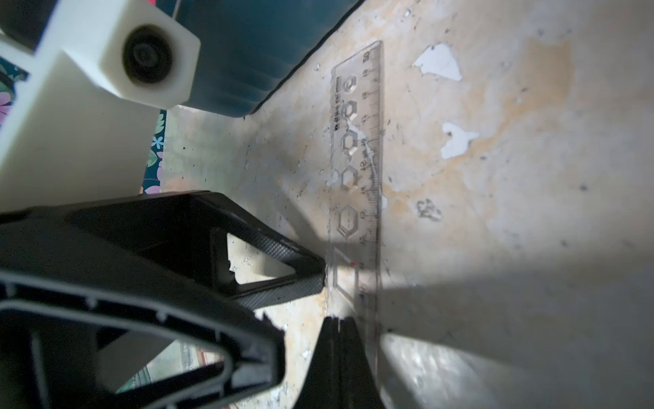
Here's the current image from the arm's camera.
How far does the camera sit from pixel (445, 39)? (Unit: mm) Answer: 78 mm
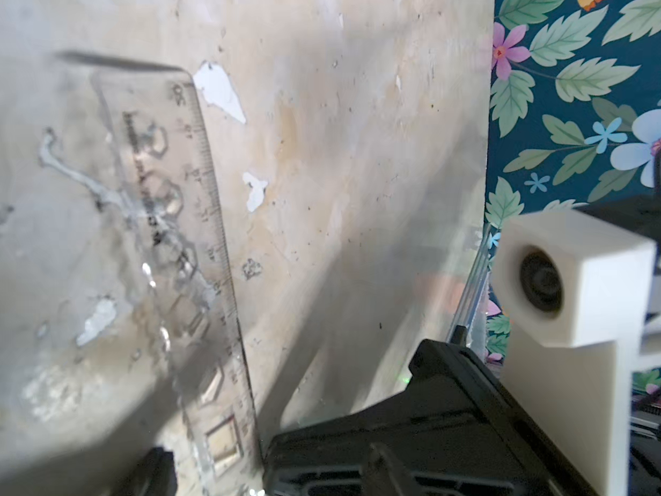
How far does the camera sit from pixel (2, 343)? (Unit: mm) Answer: 52 mm
